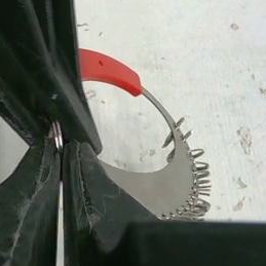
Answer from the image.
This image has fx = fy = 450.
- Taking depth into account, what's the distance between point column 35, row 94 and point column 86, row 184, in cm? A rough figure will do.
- 5 cm.
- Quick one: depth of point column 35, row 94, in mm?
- 145 mm.
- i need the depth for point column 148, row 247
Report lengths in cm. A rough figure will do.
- 4 cm.
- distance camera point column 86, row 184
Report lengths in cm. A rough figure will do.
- 10 cm.
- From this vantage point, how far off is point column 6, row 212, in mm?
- 85 mm.
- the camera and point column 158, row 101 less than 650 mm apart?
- Yes.
